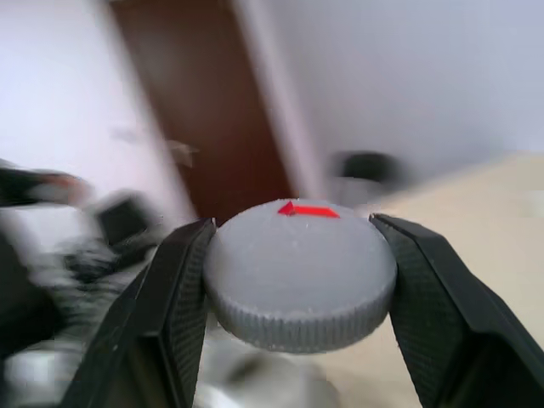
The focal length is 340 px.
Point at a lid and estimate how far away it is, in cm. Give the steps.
Pixel: (299, 273)
Endpoints: (203, 268), (395, 284)
Apparent size = sqrt((395 - 203)^2 + (284 - 268)^2) = 193 px
Physical size: about 4.6 cm
Distance = focal length * physical size / apparent size = 340 * 4.6 / 193 = 8.1 cm
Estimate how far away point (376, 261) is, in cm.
8.3
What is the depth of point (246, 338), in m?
0.075
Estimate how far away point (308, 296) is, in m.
0.074
